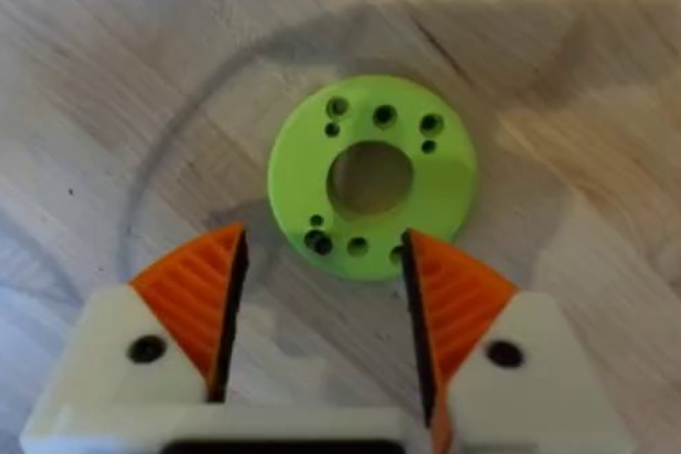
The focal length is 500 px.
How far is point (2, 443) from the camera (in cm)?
29.5
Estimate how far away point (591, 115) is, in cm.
21.4
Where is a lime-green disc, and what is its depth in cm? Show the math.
Pixel: (379, 109)
Opposite edges: (282, 231), (458, 116)
Apparent size = sqrt((458 - 282)**2 + (231 - 116)**2) = 210 px
Physical size ~ 8.8 cm
Depth = focal length * physical size / apparent size = 500 * 8.8 / 210 = 21.0 cm
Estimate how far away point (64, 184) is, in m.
0.241
